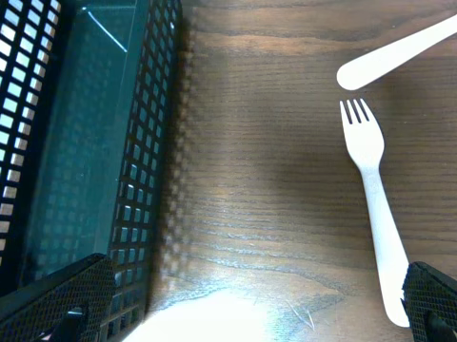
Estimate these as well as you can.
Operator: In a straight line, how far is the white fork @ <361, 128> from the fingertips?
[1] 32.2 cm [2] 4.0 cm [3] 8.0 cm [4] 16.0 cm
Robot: 4
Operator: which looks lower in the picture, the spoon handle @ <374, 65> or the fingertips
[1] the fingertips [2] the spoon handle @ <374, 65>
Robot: 1
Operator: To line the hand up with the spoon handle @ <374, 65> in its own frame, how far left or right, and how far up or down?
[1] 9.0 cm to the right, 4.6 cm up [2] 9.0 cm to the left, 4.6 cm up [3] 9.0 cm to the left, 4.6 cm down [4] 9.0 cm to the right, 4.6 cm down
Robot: 1
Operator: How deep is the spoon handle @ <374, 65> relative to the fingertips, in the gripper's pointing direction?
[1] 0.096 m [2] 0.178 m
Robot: 2
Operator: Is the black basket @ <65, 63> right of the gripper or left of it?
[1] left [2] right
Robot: 1
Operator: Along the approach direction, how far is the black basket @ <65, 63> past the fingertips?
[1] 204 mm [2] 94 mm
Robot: 1
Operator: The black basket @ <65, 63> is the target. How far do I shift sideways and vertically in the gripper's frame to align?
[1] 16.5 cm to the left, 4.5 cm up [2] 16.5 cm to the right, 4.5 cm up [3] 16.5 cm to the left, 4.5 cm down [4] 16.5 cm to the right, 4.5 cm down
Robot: 1
